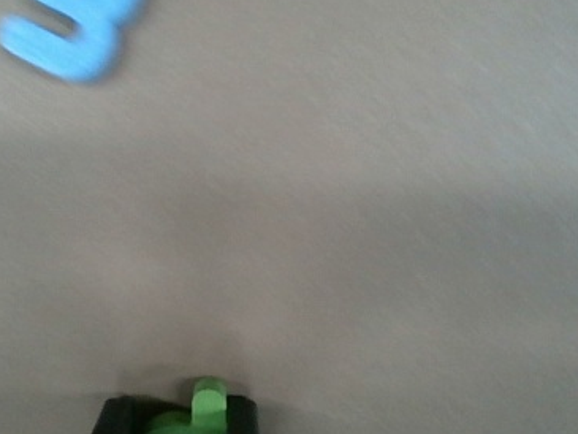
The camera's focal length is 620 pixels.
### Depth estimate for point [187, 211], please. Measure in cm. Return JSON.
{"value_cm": 14.7}

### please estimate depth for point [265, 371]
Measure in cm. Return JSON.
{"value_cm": 15.3}

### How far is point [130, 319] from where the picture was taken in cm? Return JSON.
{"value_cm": 14.9}

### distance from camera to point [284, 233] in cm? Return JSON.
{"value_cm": 15.0}

